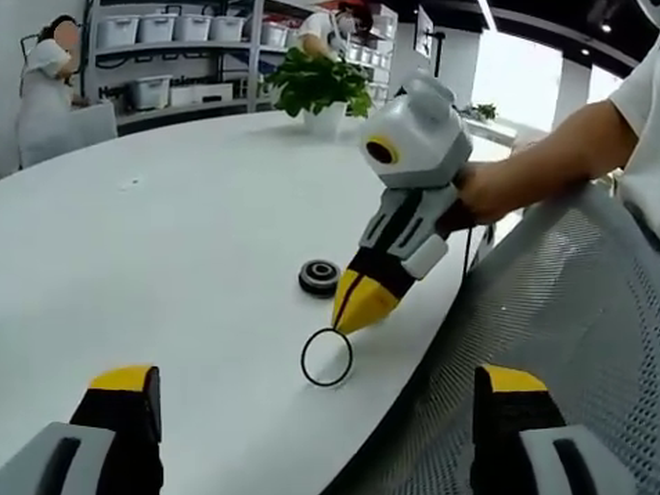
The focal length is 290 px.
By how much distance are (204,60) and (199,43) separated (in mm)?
702

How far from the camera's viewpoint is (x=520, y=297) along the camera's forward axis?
22.8 cm

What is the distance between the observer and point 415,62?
4.670 meters

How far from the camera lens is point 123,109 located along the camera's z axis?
1.876m

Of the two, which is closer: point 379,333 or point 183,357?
point 183,357

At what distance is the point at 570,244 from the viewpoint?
0.205 metres

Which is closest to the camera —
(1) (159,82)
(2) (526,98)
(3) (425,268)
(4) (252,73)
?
(3) (425,268)

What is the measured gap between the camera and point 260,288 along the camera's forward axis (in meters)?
0.295

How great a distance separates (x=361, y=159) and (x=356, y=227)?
1.224 feet

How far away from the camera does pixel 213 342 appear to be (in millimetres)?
229

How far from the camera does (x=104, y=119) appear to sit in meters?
0.818

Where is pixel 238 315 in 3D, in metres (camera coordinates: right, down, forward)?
(-0.085, 0.064, 0.260)

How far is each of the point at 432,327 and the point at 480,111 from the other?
188.75 inches

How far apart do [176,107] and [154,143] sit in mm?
1600

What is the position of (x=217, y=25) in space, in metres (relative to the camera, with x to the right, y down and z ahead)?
(-0.917, -1.799, 1.754)

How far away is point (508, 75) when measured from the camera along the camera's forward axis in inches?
157.02

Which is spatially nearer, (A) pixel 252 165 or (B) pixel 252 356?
(B) pixel 252 356

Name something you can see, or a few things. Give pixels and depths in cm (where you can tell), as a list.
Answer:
- wheel (320, 277): 29.4 cm
- potted plant (320, 86): 82.2 cm
- ring (325, 360)
